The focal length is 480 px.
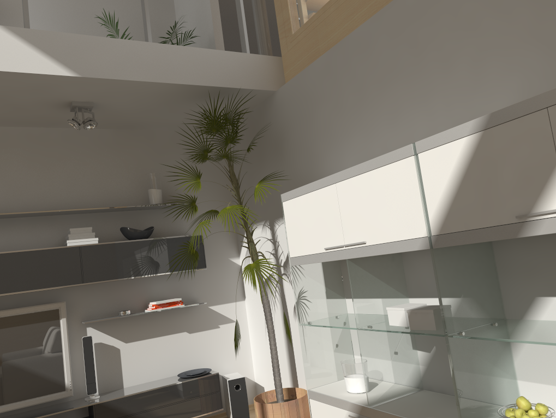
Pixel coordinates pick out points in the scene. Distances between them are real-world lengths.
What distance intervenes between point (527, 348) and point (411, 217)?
0.78 meters

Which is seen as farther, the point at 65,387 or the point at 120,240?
the point at 120,240

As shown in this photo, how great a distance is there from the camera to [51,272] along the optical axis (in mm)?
3651

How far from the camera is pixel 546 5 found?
2009 mm

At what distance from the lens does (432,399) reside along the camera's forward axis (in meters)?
2.54

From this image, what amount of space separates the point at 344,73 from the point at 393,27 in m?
0.49

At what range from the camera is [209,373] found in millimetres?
4162

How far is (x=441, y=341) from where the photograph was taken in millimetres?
2607

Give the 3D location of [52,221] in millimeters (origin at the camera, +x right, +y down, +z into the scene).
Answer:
(-1856, 99, 3986)

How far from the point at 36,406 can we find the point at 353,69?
11.2 ft

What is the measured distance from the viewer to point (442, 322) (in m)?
2.24

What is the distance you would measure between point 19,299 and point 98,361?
0.80 metres

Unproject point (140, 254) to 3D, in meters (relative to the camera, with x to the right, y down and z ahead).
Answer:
(-1.13, 0.38, 3.99)

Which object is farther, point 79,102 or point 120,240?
point 120,240

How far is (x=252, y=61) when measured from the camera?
3.88 m

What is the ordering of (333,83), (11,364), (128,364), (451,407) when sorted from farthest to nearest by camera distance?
1. (128,364)
2. (11,364)
3. (333,83)
4. (451,407)

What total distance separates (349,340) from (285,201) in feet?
3.41

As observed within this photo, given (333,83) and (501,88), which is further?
(333,83)

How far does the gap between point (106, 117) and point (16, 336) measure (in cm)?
184

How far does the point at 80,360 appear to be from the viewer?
3918mm

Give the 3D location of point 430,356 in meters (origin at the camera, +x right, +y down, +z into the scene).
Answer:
(0.84, 0.82, 2.68)

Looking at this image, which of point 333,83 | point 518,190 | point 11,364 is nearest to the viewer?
point 518,190

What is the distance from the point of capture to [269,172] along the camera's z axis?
4.13m
